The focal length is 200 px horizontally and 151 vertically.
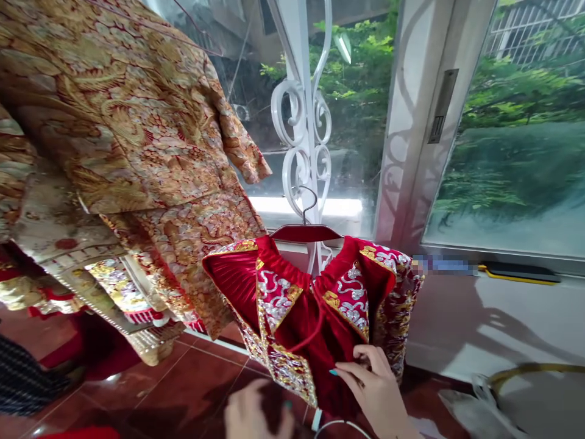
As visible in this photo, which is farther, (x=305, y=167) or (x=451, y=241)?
(x=451, y=241)

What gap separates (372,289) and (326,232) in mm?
194

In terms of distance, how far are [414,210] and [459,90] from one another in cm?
38.6

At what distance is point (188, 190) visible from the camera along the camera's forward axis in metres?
0.444

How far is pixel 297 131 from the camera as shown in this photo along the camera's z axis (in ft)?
0.907

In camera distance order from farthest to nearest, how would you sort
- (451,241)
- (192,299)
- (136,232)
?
(451,241) → (192,299) → (136,232)

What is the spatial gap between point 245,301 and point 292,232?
25.8cm

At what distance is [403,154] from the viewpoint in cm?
51.1

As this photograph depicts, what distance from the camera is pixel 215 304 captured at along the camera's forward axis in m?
0.614

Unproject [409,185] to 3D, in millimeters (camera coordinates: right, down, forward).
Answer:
(345, -131, 554)

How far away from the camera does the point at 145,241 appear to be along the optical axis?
0.429 m

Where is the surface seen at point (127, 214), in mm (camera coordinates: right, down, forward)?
(-317, -14, 393)

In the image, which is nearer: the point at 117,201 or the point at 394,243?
the point at 117,201

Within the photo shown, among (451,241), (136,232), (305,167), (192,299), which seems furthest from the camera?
(451,241)

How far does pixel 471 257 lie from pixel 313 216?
28.05 inches

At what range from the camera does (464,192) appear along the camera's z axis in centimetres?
197.6

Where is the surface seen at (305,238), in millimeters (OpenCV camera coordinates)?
(24, 45, 342)

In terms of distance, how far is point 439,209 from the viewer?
1.727 m

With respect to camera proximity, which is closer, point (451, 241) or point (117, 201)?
point (117, 201)

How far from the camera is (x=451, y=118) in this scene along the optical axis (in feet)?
1.407

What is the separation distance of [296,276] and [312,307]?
0.075 m

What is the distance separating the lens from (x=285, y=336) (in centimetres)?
36.6

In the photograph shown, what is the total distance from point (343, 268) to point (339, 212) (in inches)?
43.08
